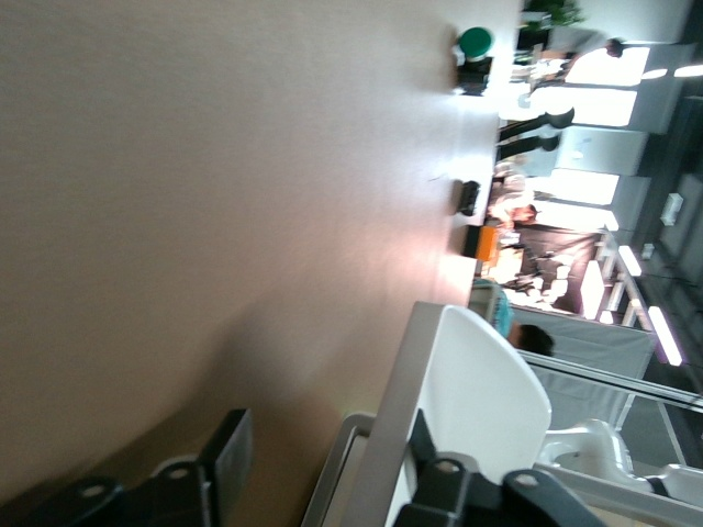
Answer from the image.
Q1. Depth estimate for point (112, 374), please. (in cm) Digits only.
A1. 12.1

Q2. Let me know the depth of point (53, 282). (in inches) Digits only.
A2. 3.9

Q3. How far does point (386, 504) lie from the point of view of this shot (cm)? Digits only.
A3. 12.7

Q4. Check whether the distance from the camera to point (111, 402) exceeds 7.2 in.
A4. Nope

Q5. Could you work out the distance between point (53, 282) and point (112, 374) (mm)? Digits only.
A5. 34

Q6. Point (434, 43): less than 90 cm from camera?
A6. Yep

